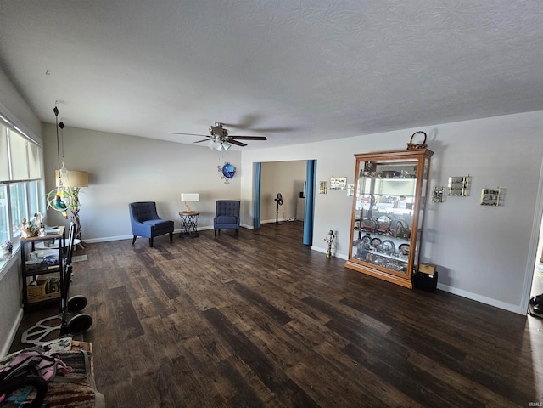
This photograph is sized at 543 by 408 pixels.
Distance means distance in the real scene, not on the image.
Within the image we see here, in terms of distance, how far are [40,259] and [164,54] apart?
9.50 feet

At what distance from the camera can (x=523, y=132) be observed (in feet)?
9.23

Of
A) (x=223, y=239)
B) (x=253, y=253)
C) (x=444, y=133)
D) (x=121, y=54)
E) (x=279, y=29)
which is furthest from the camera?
(x=223, y=239)

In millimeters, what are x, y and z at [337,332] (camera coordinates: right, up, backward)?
(700, -1368, -2363)

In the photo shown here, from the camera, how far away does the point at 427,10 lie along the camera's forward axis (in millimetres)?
1261

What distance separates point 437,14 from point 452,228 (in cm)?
309

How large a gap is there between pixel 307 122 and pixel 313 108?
0.70 m

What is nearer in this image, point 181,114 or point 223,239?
point 181,114

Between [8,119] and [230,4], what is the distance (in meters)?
2.70

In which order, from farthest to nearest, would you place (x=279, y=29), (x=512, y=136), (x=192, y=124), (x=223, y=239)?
(x=223, y=239)
(x=192, y=124)
(x=512, y=136)
(x=279, y=29)

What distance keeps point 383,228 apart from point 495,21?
10.6 feet

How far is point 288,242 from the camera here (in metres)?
5.86

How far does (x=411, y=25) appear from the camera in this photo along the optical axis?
4.53 ft

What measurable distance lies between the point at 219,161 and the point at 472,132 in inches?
236

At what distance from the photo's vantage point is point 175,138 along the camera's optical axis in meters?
5.61

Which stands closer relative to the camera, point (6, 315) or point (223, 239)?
point (6, 315)

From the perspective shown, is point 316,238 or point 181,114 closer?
point 181,114

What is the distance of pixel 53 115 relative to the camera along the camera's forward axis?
3895mm

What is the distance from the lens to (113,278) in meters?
3.45

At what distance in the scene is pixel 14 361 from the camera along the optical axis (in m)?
1.10

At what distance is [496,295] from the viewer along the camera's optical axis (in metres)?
3.03

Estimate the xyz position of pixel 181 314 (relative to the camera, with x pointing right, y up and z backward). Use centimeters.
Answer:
(-105, -129, -259)

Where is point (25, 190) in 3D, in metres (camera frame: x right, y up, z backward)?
(-3.76, 0.20, -3.40)
